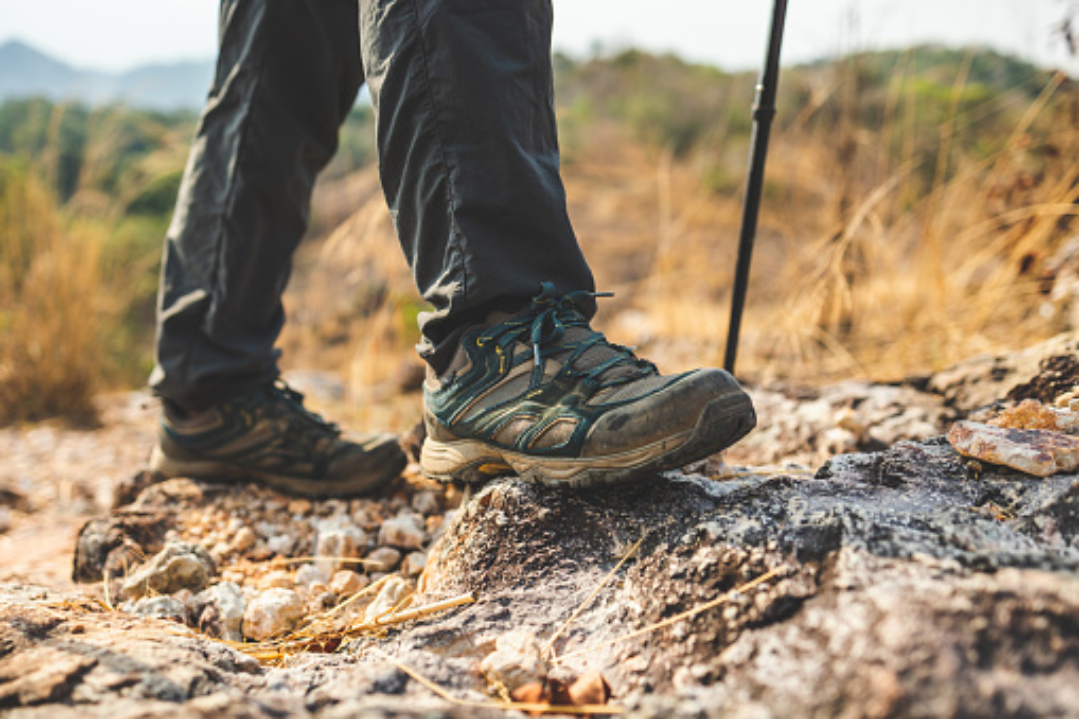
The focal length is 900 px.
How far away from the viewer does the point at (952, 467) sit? It's about 71.4 cm away.
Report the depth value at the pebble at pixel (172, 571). Roughly 81.9 cm from the viewpoint.
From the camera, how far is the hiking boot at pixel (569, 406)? It's 72.2 cm away.
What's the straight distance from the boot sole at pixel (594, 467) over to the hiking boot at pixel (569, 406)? Looks like 5.5 cm.
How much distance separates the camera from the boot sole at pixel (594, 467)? The camera is 70.1 cm from the boot sole at pixel (594, 467).
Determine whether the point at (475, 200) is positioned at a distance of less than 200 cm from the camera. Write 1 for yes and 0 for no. 1
